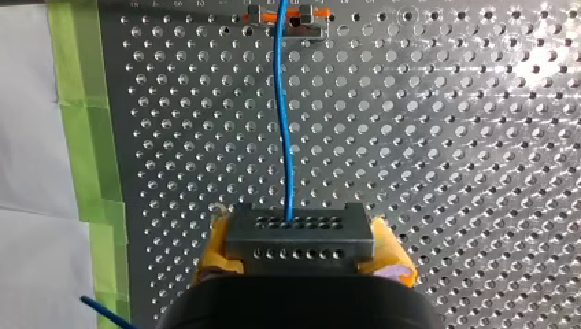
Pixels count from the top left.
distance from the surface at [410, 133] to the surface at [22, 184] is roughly 389mm
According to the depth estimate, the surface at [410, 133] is 353mm from the camera.
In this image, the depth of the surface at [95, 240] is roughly 432mm.
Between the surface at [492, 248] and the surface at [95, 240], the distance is 389mm.
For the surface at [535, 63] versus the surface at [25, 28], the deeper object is the surface at [25, 28].
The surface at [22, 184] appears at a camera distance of 427mm.
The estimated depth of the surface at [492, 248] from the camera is 370mm.
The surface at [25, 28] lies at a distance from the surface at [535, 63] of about 440mm.
